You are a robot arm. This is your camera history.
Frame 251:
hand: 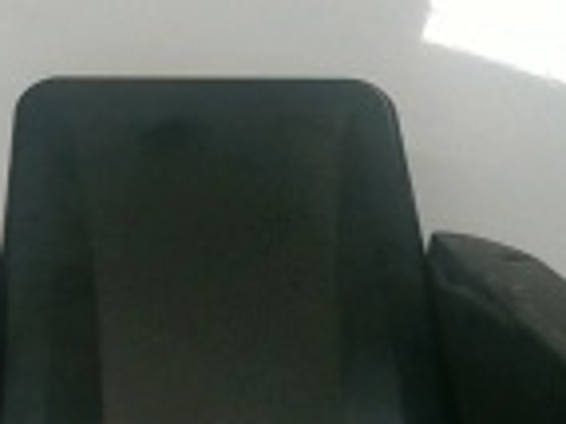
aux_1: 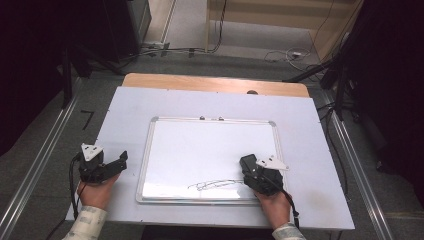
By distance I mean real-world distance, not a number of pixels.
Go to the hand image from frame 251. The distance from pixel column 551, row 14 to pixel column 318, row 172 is nine centimetres.
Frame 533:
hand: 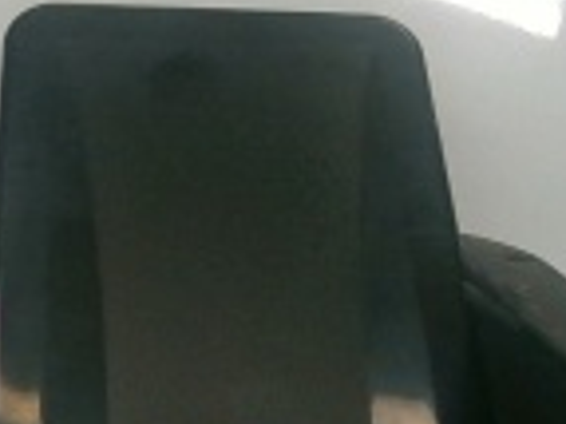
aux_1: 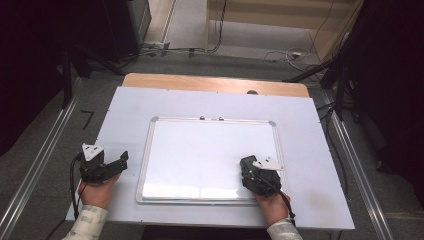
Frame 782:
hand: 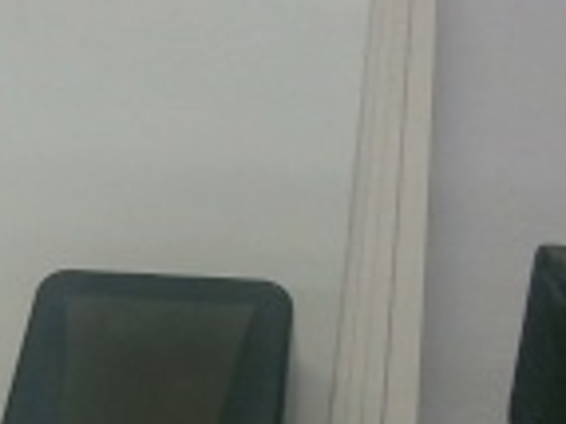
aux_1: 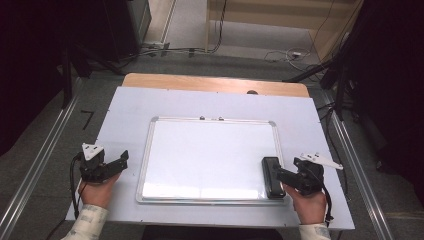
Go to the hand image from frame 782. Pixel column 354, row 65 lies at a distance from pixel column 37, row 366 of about twelve centimetres.
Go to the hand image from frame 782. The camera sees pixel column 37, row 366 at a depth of fifteen centimetres.
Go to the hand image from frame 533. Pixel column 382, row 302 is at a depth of nine centimetres.
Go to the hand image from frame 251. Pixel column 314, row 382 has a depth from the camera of eight centimetres.
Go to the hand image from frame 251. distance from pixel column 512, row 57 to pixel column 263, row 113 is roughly eight centimetres
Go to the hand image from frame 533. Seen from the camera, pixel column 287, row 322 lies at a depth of eight centimetres.
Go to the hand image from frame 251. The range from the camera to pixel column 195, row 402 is eight centimetres.
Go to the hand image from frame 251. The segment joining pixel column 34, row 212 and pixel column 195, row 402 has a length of three centimetres.
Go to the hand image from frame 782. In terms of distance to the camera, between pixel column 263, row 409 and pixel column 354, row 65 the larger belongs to pixel column 354, row 65.
